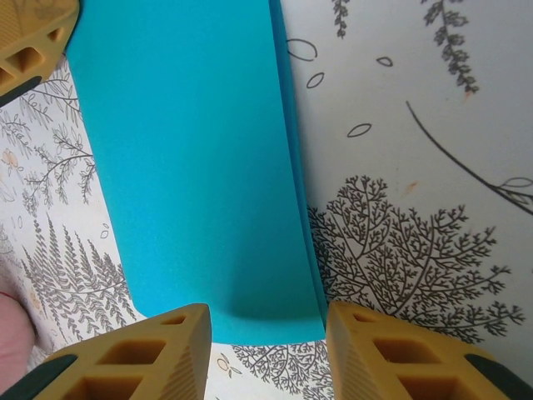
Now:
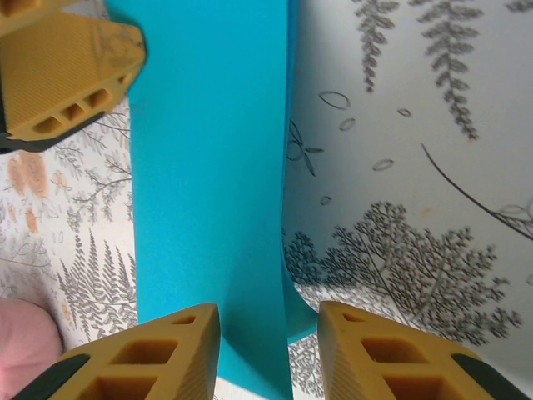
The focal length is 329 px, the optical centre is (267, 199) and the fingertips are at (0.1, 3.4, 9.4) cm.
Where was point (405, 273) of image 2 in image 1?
[387, 261]
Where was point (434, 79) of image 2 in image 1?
[423, 14]
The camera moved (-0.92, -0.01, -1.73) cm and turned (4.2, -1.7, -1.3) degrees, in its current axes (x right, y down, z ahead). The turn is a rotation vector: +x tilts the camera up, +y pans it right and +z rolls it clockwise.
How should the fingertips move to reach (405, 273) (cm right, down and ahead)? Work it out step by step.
Same point in image 1: (387, 261)
Lens distortion: small
With the camera's turn undone = (387, 261) rotated by (-4.2, 1.7, 1.3) degrees = (399, 290)
Disparity in y = 290 - 273 = 17 px
Pixels from centre = 290 - 199 = 91 px
Depth = (focal length · move down - pixels from centre · move ahead) / disparity = (329 · (-0.01) - 91 · (-1.73)) / 17 = (-3.29 - (-157.43)) / 17 = 154.14 / 17 = 9.1 cm
Right of the camera = (x - centre x) · depth / focal length = (405 - 267) · 9.1 / 329 = 3.8 cm
Down from the camera = (y - centre y) · depth / focal length = (273 - 199) · 9.1 / 329 = 2.0 cm
Offset = (right, down, depth) - fingertips = (3.8, 2.0, 9.1) - (0.1, 3.4, 9.4) = (3.7, -1.4, -0.3) cm
Between the fingers? maybe
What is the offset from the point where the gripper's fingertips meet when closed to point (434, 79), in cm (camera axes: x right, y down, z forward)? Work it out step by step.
Same point in image 1: (423, 14)
Lens distortion: small
With the camera's turn undone = (423, 14) rotated by (-4.2, 1.7, 1.3) degrees = (433, 46)
Disparity in y = 46 - 79 = -33 px
Pixels from centre = 46 - 199 = -153 px
Depth = (focal length · move down - pixels from centre · move ahead) / disparity = (329 · (-0.01) - (-153) · (-1.73)) / (-33) = (-3.29 - 264.69) / (-33) = -267.98 / (-33) = 8.1 cm
Right of the camera = (x - centre x) · depth / focal length = (434 - 267) · 8.1 / 329 = 4.1 cm
Down from the camera = (y - centre y) · depth / focal length = (79 - 199) · 8.1 / 329 = -3.0 cm
Offset = (right, down, depth) - fingertips = (4.1, -3.0, 8.1) - (0.1, 3.4, 9.4) = (4.0, -6.4, -1.3) cm
Between the fingers? no
